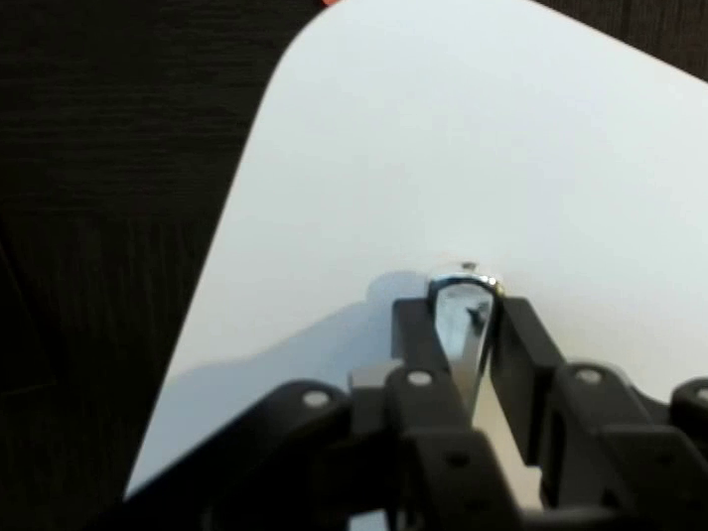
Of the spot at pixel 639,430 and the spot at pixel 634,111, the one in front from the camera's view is the spot at pixel 639,430.
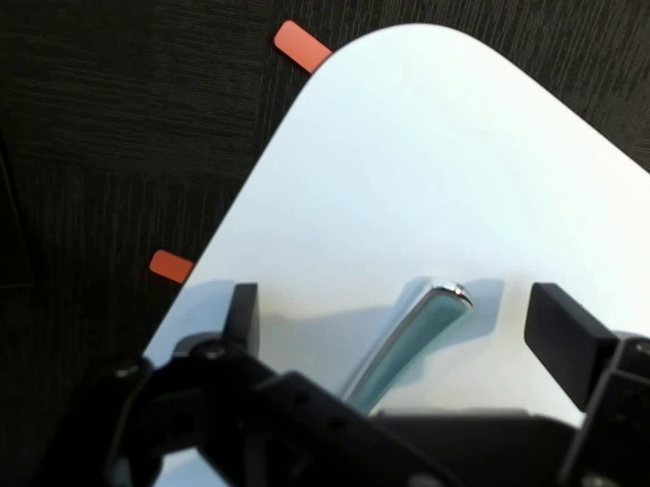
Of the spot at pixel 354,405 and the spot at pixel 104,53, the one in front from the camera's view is the spot at pixel 354,405.
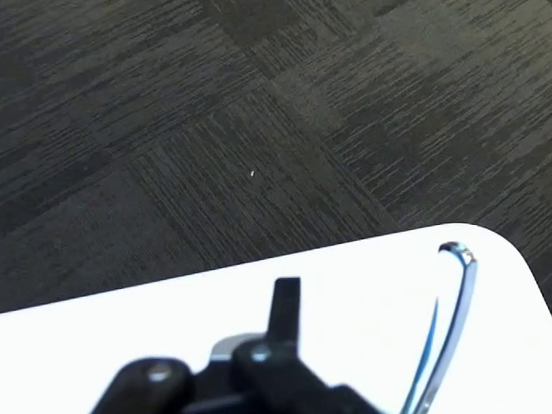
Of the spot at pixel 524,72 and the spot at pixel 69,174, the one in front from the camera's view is the spot at pixel 69,174.
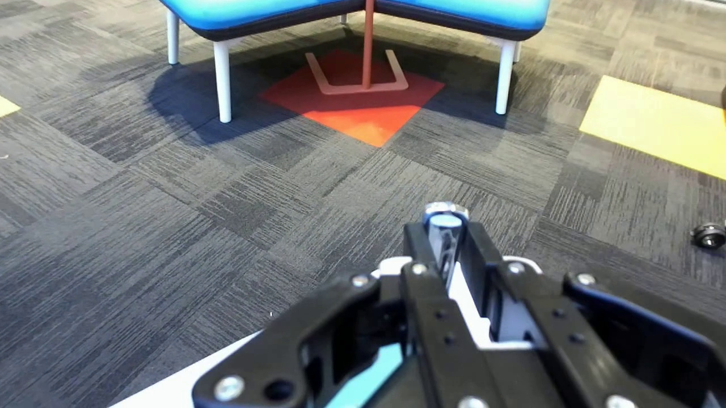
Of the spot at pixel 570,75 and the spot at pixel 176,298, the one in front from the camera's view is the spot at pixel 176,298.
